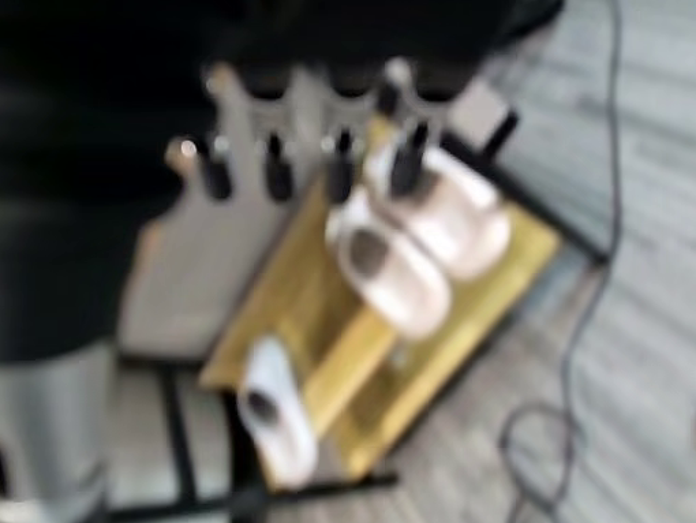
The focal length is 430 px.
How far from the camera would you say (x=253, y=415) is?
600 mm

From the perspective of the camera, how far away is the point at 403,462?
0.94m

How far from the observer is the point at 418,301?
46.4cm

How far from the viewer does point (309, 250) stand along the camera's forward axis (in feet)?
2.05

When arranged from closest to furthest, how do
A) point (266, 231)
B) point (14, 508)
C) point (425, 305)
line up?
point (14, 508)
point (425, 305)
point (266, 231)

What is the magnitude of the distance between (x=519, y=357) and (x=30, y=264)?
2.808 feet

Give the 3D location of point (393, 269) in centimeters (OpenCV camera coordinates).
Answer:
(5.2, 1.0, 48.3)

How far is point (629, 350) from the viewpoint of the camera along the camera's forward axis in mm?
692

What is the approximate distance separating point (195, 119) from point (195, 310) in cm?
64.6

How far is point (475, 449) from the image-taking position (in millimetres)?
829

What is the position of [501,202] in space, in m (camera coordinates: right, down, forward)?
(0.148, -0.056, 0.428)

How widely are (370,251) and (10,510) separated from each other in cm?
42.6

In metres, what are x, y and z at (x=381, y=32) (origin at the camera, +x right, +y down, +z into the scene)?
(0.006, -0.040, 0.078)

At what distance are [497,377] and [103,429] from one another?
0.84 metres

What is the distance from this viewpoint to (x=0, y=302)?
0.06 meters

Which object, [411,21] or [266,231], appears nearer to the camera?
[411,21]

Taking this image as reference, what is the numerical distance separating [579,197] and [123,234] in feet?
2.88

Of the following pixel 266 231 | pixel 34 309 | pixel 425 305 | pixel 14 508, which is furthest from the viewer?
pixel 266 231

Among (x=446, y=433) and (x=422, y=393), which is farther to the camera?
(x=446, y=433)

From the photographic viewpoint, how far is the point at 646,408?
0.66 m

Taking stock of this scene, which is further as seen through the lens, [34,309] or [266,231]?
[266,231]

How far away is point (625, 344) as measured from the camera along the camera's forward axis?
699 millimetres

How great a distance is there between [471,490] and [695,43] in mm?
848
